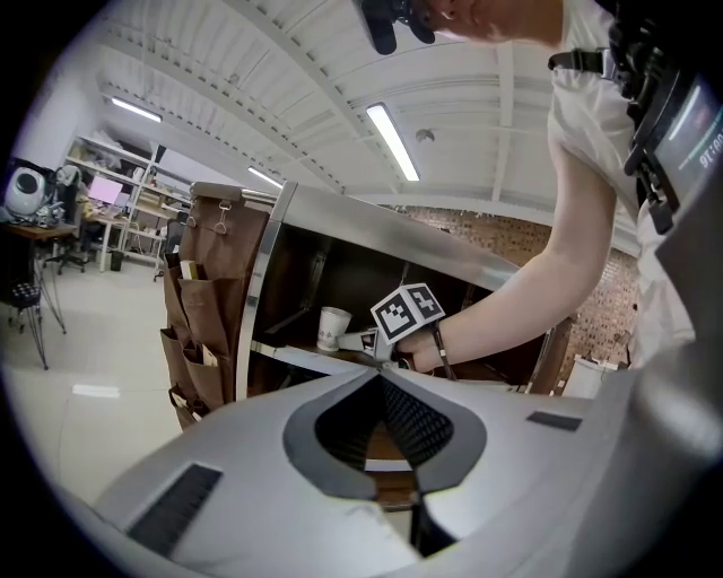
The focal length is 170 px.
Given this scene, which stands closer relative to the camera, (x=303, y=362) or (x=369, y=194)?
(x=303, y=362)

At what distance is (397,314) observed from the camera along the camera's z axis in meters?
0.239

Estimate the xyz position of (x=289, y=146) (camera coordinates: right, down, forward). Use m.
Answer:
(-1.074, -2.051, 1.940)

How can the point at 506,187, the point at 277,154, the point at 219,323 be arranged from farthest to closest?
the point at 277,154
the point at 506,187
the point at 219,323

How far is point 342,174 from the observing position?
2444mm

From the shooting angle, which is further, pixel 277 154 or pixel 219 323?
pixel 277 154

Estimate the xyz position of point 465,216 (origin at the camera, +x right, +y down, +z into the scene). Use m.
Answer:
(1.406, -0.979, 2.046)

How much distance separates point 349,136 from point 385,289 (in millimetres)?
2066

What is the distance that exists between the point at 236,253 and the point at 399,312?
11.91 inches

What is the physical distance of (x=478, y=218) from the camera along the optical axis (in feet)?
6.445

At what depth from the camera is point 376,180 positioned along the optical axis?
7.782ft

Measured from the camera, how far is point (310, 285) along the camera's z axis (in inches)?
25.14

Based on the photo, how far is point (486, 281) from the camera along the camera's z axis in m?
0.312

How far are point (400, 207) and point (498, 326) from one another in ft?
8.795

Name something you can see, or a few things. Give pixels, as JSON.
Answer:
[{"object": "brown hanging pocket organiser", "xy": [198, 327]}]

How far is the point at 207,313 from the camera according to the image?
0.793 feet

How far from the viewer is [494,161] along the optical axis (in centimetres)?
130.6

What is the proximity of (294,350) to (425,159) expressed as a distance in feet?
7.727
